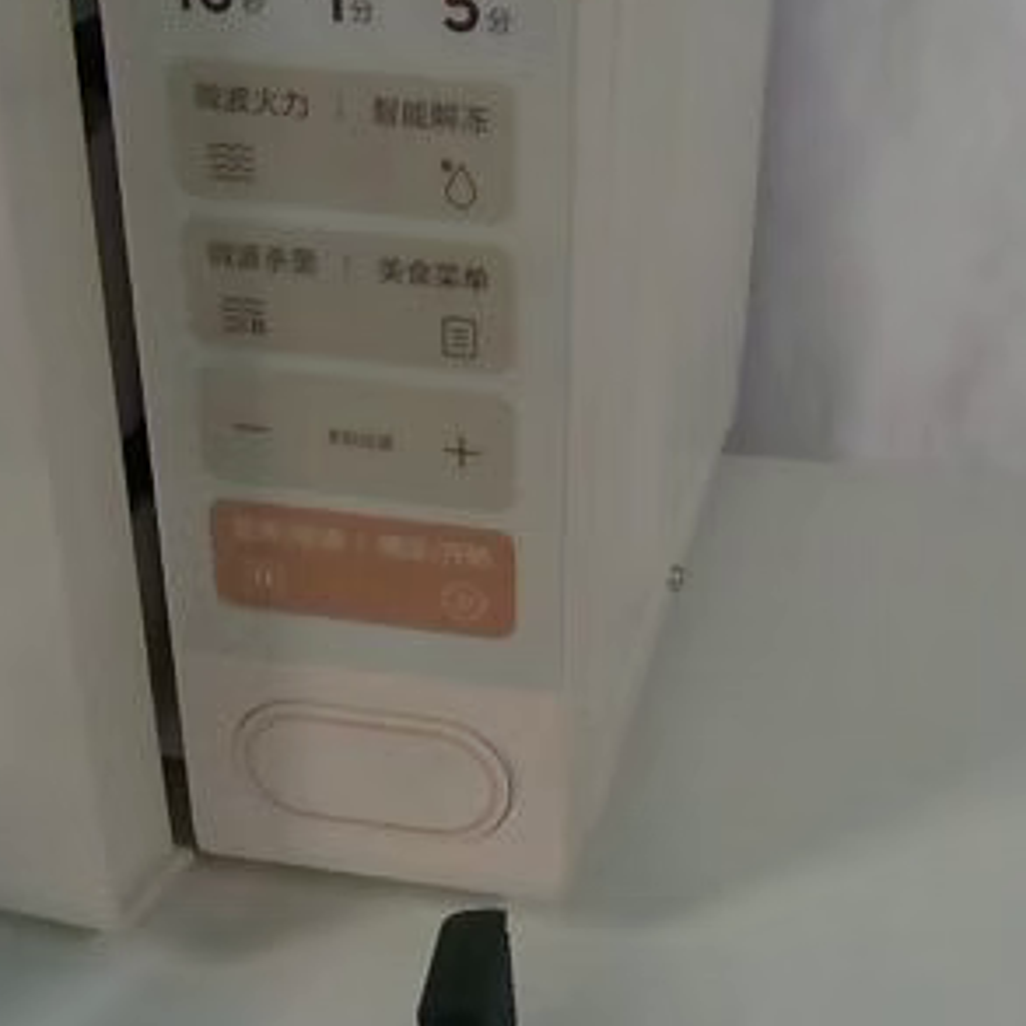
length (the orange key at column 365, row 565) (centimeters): 5.8
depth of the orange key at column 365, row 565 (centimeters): 25.6
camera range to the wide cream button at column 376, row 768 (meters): 0.277
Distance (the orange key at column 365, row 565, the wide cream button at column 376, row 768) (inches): 1.8
